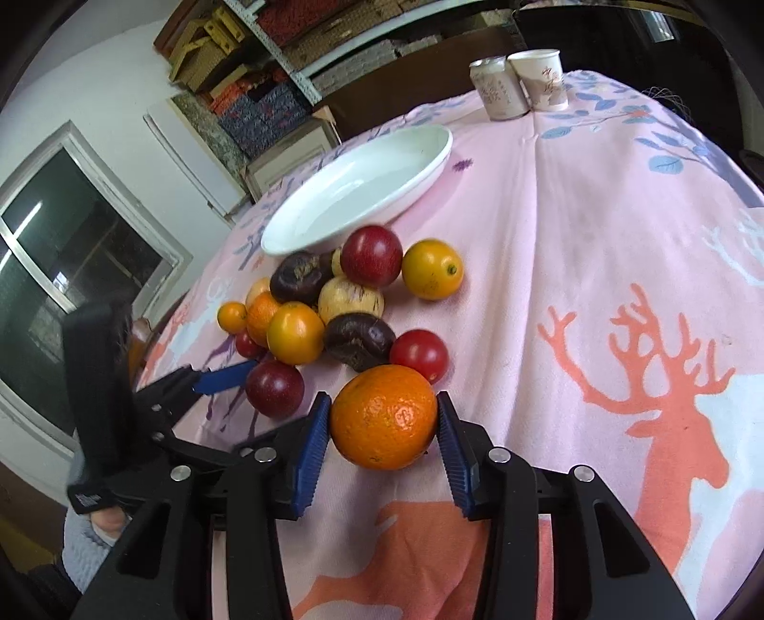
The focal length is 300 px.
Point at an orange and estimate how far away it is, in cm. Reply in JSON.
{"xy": [383, 418], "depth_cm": 10.4}
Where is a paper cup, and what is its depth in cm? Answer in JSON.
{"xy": [545, 99], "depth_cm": 25.0}
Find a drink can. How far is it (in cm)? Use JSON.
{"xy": [500, 102], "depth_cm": 28.2}
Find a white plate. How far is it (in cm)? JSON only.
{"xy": [377, 179], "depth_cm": 33.8}
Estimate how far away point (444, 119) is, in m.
0.392
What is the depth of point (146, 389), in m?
0.165
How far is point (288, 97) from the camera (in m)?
1.053
